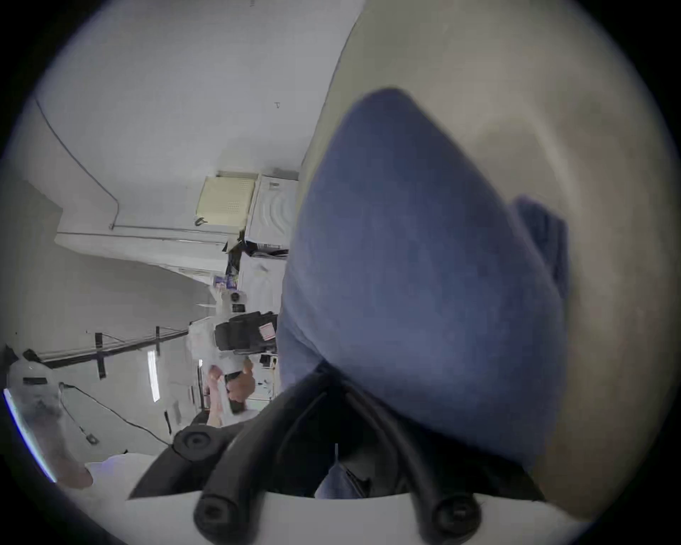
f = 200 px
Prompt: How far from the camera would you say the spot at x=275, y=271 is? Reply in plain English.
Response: Estimated at 128 centimeters.

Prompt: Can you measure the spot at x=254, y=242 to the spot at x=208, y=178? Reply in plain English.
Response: 81 centimeters

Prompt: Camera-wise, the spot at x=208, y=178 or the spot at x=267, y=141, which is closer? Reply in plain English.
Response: It looks like the spot at x=267, y=141 is nearer.

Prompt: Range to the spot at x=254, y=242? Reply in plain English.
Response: It's 127 centimeters away.

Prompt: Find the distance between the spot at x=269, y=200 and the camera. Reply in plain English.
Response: The depth is 136 centimeters.

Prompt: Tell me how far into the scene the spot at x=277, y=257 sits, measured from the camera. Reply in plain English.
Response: 133 centimeters or so.

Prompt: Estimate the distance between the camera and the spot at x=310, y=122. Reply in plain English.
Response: Depth: 101 centimeters.

